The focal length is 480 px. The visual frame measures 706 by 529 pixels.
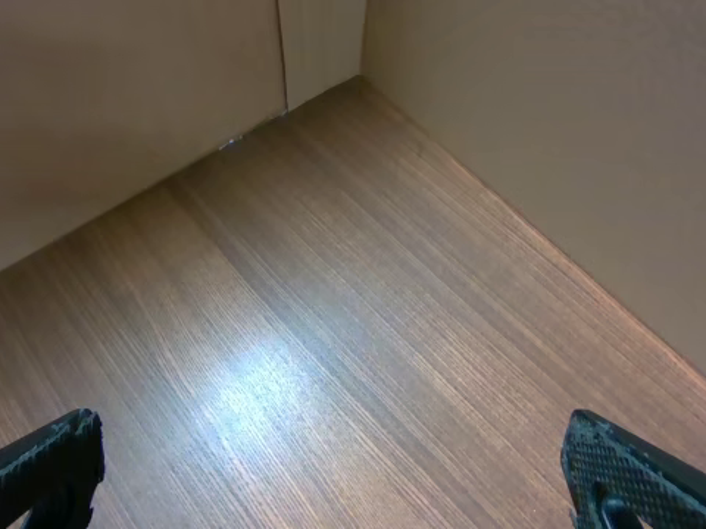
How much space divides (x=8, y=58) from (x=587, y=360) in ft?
1.811

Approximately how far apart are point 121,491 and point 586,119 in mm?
489

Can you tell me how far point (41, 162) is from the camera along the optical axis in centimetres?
42.9

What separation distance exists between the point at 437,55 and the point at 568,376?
34.1 cm

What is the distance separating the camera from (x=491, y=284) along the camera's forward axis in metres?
0.487

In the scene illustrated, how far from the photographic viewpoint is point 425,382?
0.435 m

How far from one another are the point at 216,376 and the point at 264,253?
0.135m

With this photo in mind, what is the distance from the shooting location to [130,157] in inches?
19.38

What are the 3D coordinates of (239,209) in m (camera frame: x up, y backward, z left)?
(0.061, -0.523, 0.126)

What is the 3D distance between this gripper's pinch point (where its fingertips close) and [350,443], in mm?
333

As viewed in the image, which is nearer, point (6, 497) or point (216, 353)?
point (6, 497)

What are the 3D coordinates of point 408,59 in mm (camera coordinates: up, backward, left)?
(229, -534, -61)

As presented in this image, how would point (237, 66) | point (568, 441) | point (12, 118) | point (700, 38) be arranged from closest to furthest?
point (568, 441), point (700, 38), point (12, 118), point (237, 66)

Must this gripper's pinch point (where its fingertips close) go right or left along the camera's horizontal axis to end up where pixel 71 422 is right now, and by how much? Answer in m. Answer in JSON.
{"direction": "left", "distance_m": 0.047}

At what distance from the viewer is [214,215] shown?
0.518 meters

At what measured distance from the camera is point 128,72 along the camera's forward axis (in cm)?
42.9

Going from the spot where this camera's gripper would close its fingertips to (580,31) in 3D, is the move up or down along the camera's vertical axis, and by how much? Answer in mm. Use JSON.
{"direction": "up", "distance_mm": 208}

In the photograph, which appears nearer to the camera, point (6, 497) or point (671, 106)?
point (6, 497)

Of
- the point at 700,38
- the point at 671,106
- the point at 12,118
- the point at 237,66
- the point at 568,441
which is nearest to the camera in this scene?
the point at 568,441

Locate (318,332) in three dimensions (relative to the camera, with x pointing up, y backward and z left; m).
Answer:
(-0.065, -0.455, 0.034)

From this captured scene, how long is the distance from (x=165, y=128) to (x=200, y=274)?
0.527 ft

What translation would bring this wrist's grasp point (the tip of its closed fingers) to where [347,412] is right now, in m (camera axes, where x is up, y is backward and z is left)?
(-0.096, -0.324, 0.001)

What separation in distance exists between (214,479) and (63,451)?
346mm

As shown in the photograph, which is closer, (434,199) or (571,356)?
(571,356)

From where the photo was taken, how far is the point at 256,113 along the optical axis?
573 mm

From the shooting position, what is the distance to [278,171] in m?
0.550

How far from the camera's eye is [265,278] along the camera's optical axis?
0.481 metres
